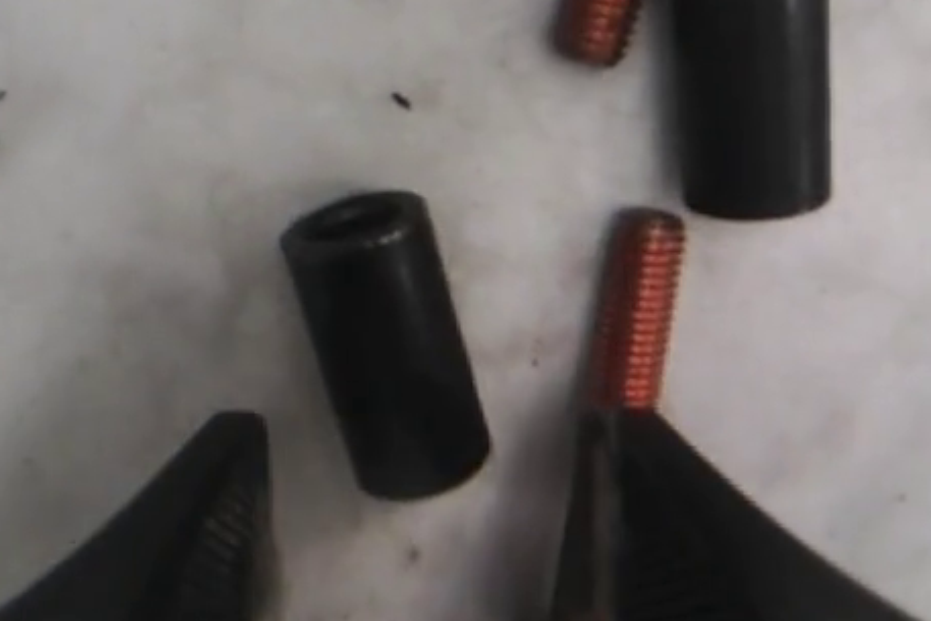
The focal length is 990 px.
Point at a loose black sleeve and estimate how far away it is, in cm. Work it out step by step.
Pixel: (388, 343)
Edges: (344, 199), (438, 494)
Apparent size = sqrt((438 - 344)**2 + (494 - 199)**2) = 310 px
Real size ~ 3.9 cm
Depth = focal length * real size / apparent size = 990 * 3.9 / 310 = 12.5 cm
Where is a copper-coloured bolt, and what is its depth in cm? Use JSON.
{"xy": [636, 316], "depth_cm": 13.2}
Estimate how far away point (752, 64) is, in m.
0.118
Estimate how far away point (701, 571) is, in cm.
8.5
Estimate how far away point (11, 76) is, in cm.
11.5
